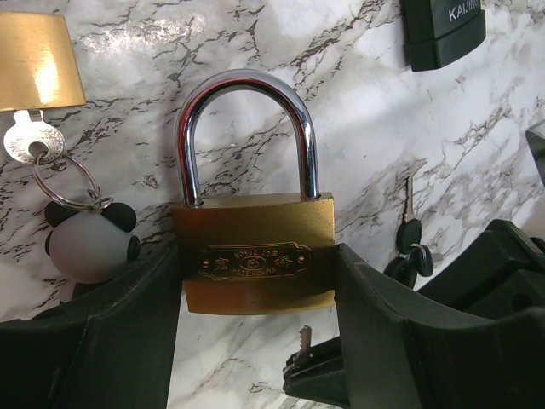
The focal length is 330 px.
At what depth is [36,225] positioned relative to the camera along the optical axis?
118 millimetres

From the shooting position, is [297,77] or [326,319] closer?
[297,77]

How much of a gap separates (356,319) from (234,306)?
0.060 m

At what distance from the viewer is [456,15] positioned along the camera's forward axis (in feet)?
0.611

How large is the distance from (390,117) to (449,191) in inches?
4.59

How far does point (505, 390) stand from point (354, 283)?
0.062 metres

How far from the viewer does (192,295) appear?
14.3cm

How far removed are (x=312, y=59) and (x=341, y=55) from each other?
2.1 centimetres

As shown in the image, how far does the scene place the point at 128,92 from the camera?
0.124m

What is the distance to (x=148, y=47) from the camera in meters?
0.124

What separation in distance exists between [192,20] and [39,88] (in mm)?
62

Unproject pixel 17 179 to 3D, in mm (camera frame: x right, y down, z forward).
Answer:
(-87, -10, 111)

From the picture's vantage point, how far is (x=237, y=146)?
157 millimetres

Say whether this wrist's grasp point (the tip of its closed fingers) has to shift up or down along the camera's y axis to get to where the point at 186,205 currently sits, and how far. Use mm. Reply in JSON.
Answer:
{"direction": "up", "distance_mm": 20}

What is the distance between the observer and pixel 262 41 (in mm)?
150

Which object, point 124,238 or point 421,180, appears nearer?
point 124,238

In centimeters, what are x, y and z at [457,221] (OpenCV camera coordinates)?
(17.6, 1.2, 31.9)

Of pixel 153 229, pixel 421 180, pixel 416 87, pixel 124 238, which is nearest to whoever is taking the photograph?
pixel 124 238

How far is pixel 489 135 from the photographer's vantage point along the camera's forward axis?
1.017ft

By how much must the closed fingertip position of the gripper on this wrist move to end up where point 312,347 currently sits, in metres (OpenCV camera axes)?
(0.026, 0.052, 0.021)

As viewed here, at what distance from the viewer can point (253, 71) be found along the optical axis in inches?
4.80

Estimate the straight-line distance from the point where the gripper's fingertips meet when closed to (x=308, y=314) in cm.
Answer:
9.5

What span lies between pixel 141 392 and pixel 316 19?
172mm

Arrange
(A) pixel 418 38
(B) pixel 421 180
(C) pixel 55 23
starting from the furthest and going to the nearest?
(B) pixel 421 180 → (A) pixel 418 38 → (C) pixel 55 23

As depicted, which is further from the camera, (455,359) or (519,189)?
(519,189)

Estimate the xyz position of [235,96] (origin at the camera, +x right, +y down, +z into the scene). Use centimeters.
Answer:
(-1.8, -5.0, 15.0)

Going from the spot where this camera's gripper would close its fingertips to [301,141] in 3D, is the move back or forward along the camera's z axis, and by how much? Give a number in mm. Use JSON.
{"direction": "back", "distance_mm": 21}
